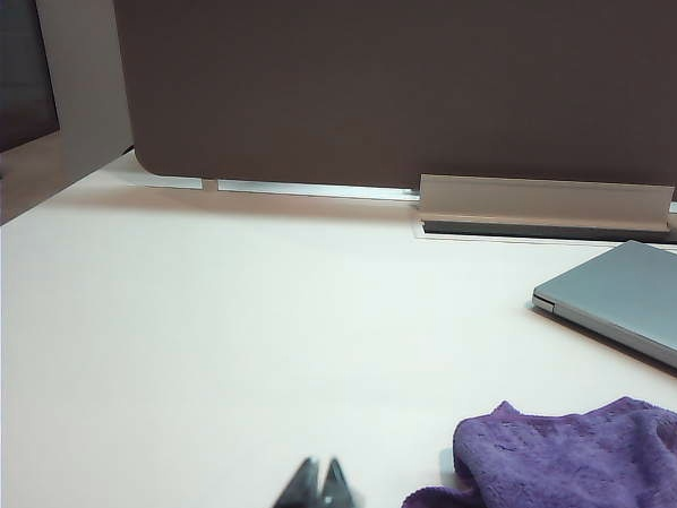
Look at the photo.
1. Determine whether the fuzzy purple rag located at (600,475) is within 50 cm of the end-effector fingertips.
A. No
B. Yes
B.
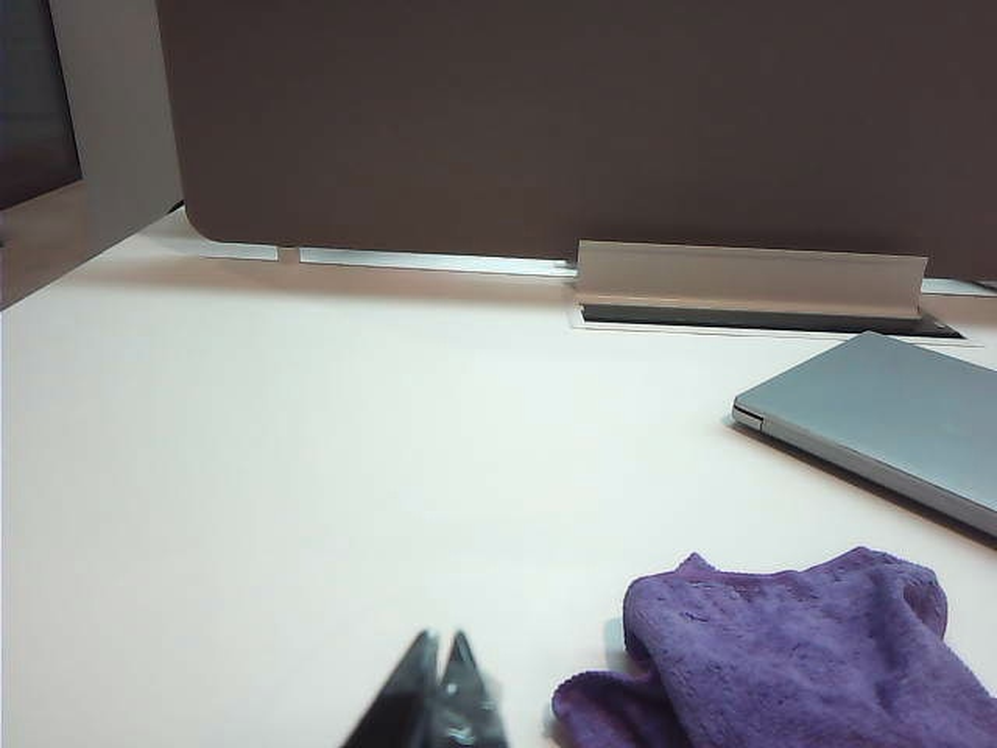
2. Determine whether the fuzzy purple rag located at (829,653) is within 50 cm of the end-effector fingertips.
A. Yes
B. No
A.
